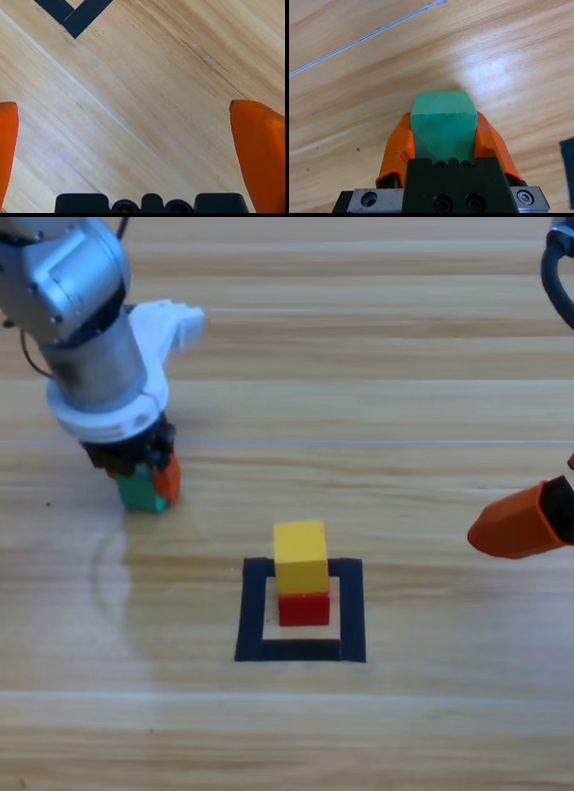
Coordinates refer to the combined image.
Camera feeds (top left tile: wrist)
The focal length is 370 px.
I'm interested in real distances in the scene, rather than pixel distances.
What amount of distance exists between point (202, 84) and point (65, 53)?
13.2cm

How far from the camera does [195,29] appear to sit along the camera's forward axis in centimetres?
35.1

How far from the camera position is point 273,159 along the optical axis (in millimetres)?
117

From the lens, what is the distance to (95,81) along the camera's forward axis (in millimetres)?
345

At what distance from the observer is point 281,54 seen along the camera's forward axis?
14.00 inches

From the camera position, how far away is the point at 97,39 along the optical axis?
0.34 m

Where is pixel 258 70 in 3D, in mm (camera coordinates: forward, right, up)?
(354, 108, 34)

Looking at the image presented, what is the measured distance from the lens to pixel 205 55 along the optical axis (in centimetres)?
35.1

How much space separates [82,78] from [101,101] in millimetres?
29

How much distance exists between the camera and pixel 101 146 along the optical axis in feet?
1.13

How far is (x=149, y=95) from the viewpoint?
348mm

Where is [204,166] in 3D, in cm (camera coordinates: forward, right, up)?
(35.1, 5.7, -5.6)

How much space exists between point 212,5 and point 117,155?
16.8 centimetres

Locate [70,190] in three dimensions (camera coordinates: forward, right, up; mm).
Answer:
(342, -68, -79)

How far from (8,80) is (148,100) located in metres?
0.13

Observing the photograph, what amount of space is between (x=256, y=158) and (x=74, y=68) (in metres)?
0.24

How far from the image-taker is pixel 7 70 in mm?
340

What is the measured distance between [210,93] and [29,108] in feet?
0.56
